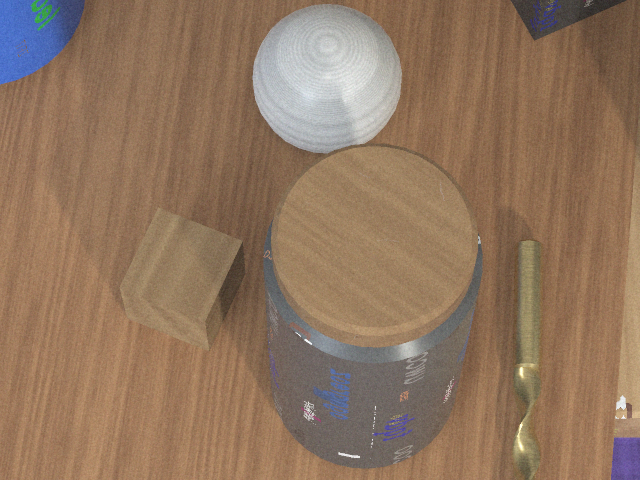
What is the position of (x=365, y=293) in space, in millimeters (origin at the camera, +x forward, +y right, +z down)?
(629, 14, 16)

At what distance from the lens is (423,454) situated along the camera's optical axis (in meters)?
0.763

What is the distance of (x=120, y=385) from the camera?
77.3 centimetres

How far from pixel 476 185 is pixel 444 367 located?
143 mm

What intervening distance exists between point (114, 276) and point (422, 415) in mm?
145

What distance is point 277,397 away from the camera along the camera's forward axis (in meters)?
0.743

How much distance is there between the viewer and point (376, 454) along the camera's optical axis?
0.739m

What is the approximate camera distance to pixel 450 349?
2.175 feet

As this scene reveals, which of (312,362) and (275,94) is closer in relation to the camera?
(312,362)

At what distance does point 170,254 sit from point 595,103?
184 mm

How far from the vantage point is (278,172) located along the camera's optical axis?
31.69 inches

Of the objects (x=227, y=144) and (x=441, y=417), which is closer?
(x=441, y=417)

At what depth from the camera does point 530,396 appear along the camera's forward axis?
762 millimetres

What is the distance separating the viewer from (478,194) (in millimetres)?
802

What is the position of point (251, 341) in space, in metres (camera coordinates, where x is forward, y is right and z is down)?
(0.779, -0.026, 0.038)

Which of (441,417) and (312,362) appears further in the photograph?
(441,417)

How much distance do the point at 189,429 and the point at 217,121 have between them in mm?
126
